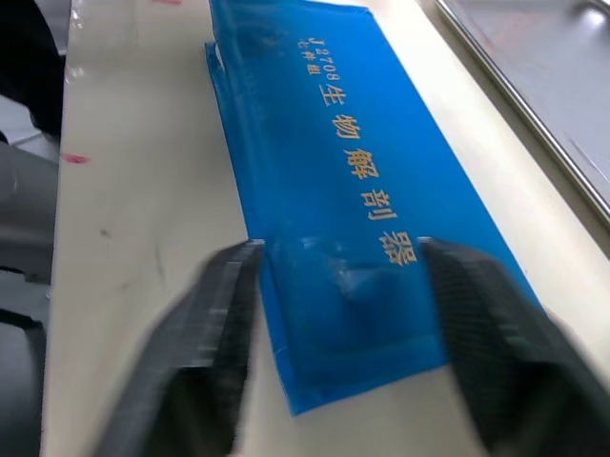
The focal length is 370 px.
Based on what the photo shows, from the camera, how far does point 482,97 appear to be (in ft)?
0.64

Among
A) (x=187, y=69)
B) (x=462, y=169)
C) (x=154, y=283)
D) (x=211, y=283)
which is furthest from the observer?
(x=187, y=69)

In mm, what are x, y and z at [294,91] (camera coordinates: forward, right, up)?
(137, -3, 49)

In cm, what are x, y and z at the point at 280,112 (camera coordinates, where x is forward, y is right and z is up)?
(13.0, -0.7, 3.9)

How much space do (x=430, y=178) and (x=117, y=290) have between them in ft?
0.37

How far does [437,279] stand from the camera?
8.6cm

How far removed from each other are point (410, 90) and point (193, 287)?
133mm

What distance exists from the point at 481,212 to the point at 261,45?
107 millimetres

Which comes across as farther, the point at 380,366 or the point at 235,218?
the point at 235,218

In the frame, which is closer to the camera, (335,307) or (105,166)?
(335,307)

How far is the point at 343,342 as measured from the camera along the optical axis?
0.295 ft

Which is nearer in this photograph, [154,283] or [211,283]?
[211,283]

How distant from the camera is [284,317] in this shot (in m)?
0.09

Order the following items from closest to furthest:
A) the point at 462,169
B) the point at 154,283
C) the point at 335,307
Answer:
the point at 335,307 → the point at 154,283 → the point at 462,169

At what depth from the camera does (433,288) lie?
9.2 centimetres

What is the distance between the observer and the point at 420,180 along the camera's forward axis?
13.4cm

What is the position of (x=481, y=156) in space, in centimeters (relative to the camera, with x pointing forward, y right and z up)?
(17.1, 8.4, 3.1)

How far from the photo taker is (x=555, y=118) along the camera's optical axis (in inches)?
7.80

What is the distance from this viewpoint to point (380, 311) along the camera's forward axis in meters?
0.10

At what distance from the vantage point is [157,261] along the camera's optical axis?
4.85 inches

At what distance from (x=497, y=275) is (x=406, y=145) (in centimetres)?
8.3

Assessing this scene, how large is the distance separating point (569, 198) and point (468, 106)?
65mm

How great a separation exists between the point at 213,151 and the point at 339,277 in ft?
0.27
